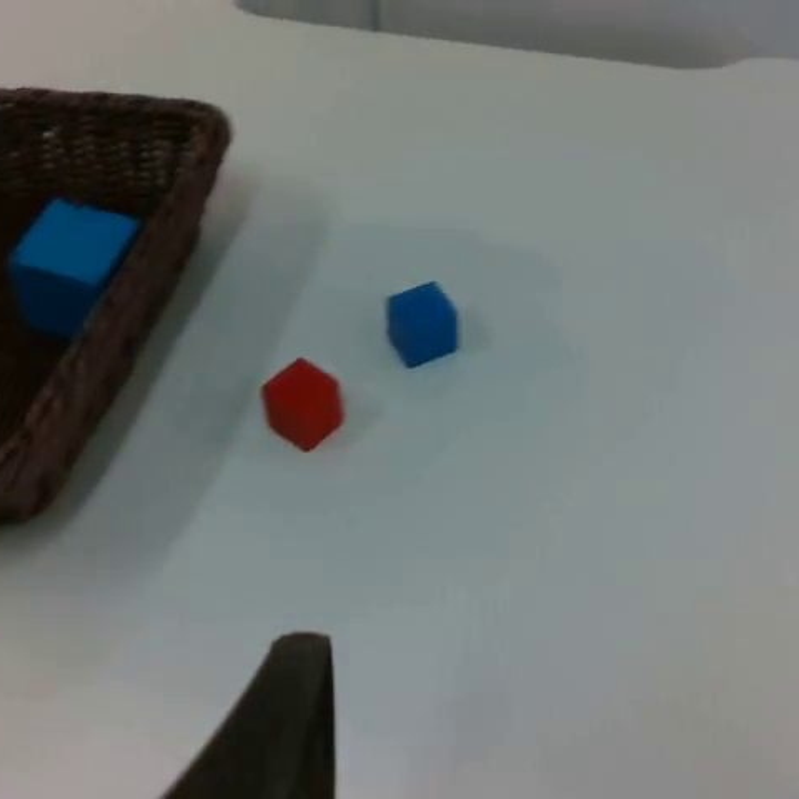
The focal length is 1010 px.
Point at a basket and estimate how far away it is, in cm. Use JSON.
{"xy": [152, 275], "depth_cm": 51.9}
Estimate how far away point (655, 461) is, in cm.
48.5
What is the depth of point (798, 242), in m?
0.580
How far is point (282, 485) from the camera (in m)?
0.491
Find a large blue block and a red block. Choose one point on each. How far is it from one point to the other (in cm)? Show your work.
Large blue block: pixel (70, 258), depth: about 51.3 cm
Red block: pixel (300, 403), depth: about 48.8 cm
Gap in the image plane: about 13.8 cm
Depth gap = 51.3 - 48.8 = 2.5 cm
Straight-line distance = sqrt(gap in the image plane^2 + depth gap^2) = sqrt(13.8^2 + 2.5^2) = 14.0 cm
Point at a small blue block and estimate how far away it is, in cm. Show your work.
Position in the image: (420, 320)
Opposite edges: (409, 290), (434, 359)
Size in pixels = sqrt((434 - 409)^2 + (359 - 290)^2) = 73 px
Real size: about 3.8 cm
Depth = focal length * real size / size in pixels = 1010 * 3.8 / 73 = 52.6 cm
